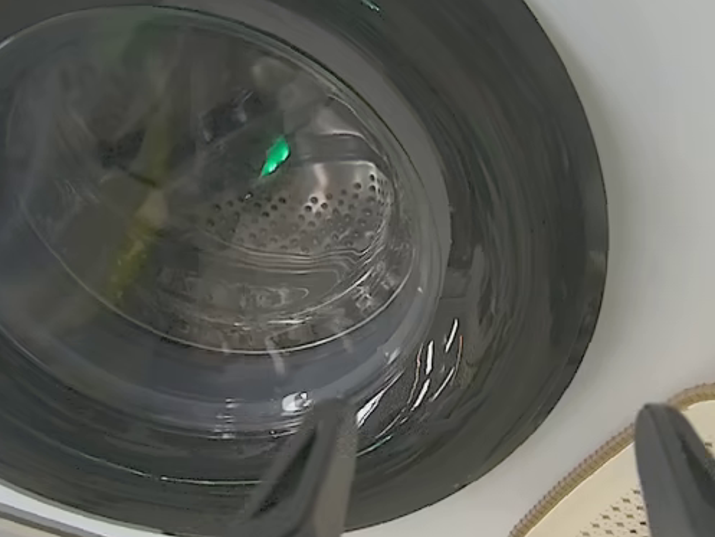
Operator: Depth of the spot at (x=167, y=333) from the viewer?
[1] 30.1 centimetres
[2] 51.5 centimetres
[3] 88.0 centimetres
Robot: 2
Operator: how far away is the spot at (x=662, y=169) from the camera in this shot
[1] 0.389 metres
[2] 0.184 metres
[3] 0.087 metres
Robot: 1
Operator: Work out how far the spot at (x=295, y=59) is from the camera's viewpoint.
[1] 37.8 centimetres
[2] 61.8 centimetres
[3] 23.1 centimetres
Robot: 1
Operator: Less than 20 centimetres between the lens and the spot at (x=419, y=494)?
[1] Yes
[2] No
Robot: 2
